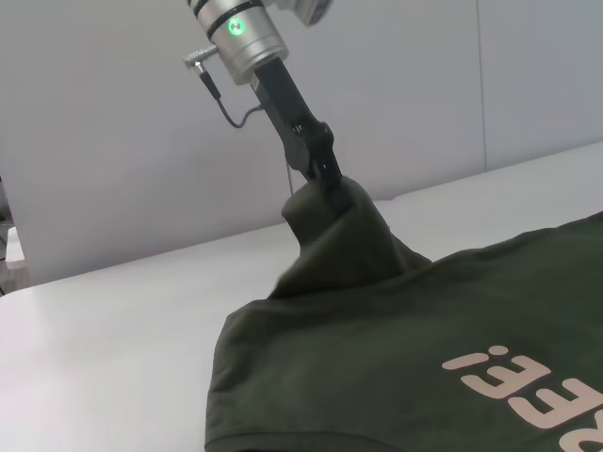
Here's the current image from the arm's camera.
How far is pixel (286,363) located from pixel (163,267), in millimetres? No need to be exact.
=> 373
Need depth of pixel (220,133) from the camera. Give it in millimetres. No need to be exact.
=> 862
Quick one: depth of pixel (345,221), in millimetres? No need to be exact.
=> 557
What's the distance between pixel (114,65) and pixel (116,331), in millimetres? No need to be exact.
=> 399
